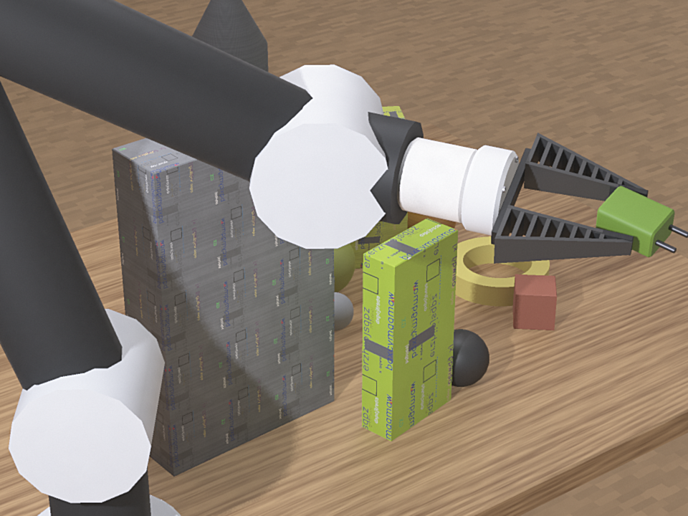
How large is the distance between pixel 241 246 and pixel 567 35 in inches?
136.37

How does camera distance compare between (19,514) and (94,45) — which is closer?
(94,45)

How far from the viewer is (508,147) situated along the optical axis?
388.3 cm

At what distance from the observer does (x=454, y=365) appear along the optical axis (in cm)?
144.2

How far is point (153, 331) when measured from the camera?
1.287 m

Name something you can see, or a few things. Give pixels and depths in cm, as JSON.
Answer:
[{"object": "box", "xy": [219, 305], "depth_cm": 130.3}, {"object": "ball", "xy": [469, 358], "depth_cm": 144.0}]

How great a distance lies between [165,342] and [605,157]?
106.36 inches

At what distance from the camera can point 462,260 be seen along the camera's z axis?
1.650 m

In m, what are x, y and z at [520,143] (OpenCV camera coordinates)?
(0.461, -0.298, 3.903)

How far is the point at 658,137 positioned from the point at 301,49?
1149 millimetres

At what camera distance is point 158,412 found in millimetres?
1330

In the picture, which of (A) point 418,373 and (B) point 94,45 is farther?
(A) point 418,373

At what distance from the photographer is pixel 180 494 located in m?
1.326

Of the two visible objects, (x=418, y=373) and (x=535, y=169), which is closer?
(x=535, y=169)

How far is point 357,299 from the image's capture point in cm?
162.2

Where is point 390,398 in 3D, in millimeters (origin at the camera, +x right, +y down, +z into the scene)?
(43, 129, 1371)

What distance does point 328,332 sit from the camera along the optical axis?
1.409m

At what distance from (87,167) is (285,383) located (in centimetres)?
247.5
